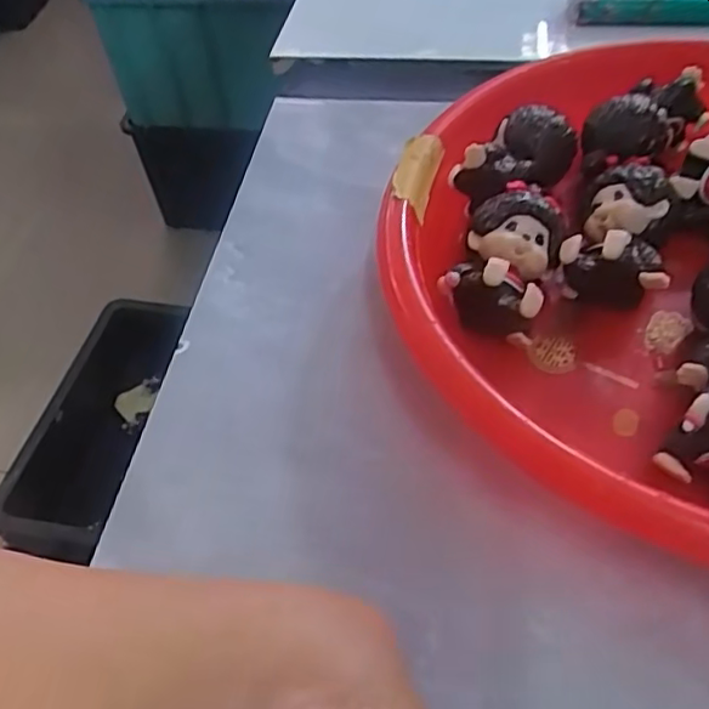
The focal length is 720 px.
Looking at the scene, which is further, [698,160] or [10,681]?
[698,160]

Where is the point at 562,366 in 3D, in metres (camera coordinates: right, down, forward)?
(0.052, 0.003, 0.178)

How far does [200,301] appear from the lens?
202 millimetres

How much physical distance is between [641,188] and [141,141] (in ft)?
4.759

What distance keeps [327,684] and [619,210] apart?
0.472 ft

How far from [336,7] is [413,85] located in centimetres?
37.1

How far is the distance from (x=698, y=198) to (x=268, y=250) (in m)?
0.121

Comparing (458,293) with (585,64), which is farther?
(585,64)

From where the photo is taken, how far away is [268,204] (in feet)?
0.768

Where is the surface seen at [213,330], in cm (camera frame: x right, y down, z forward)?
(-3.9, -0.6, 19.6)

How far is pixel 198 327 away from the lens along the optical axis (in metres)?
0.196

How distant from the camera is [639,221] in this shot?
18.2 centimetres

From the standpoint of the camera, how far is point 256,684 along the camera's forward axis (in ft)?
0.270

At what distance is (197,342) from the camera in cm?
19.4

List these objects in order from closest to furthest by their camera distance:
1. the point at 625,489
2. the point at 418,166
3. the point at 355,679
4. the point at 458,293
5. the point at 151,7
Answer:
the point at 355,679 < the point at 625,489 < the point at 458,293 < the point at 418,166 < the point at 151,7

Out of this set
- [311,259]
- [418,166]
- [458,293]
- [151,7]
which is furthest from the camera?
[151,7]

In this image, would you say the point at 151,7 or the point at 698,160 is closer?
the point at 698,160

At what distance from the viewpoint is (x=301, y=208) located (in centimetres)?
23.2

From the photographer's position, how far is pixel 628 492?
12.8cm

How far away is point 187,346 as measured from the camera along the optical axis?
19.3 centimetres

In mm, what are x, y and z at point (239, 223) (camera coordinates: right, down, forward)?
(-36, -41, 225)

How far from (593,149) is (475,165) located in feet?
0.124

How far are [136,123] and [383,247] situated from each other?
54.99 inches
